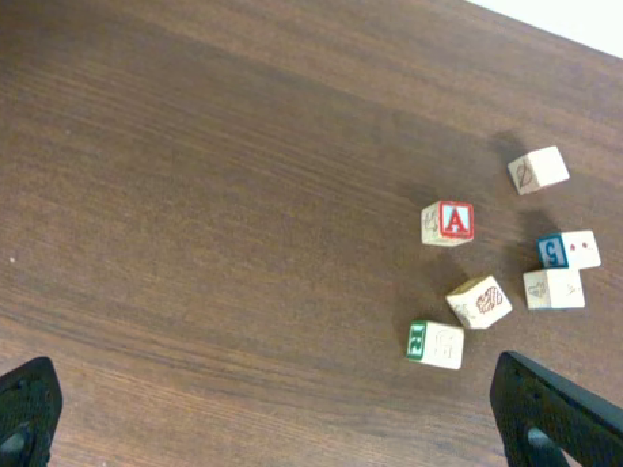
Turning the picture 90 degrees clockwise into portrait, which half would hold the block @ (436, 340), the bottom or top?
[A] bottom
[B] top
A
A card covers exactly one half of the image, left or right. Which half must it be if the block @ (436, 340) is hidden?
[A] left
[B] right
B
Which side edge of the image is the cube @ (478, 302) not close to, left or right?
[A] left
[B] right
A
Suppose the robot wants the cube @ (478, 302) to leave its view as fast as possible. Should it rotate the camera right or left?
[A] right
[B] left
B
